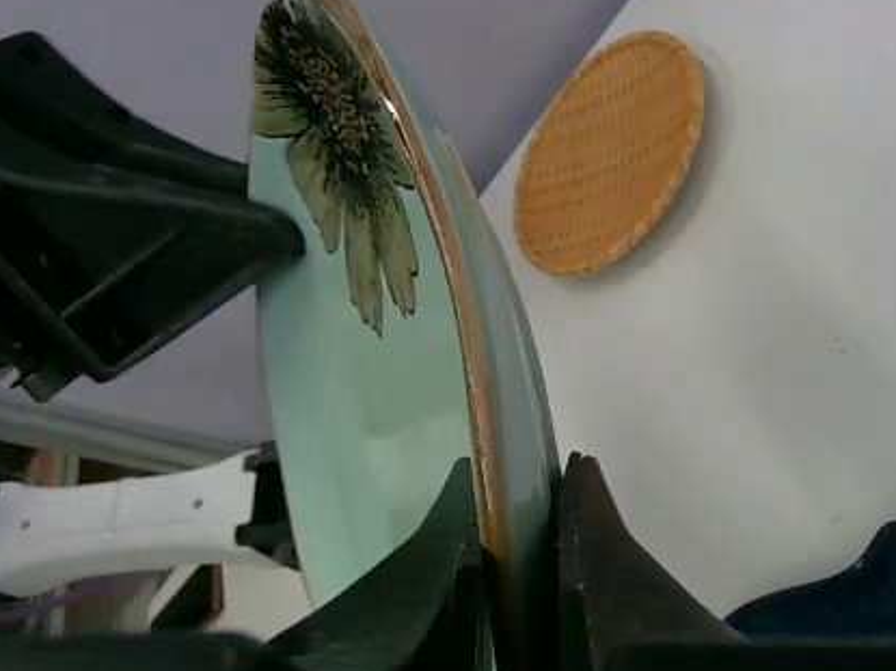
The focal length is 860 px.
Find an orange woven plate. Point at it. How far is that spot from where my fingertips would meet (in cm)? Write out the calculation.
Where the fingertips would meet: pixel (540, 470), depth ≈ 14.9 cm
Orange woven plate: pixel (605, 160), depth ≈ 56.4 cm
Forward = object depth − fingertip depth = 56.4 − 14.9 = 41.5 cm
Right of the fingertips ≈ 2.9 cm
Down from the fingertips ≈ -15.1 cm
Straight-line distance = √(forward² + right² + down²) = √(41.5² + 2.9² + (-15.1)²) = 44.3 cm
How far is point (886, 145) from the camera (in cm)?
41.6
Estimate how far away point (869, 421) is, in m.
0.382
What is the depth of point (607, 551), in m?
0.098
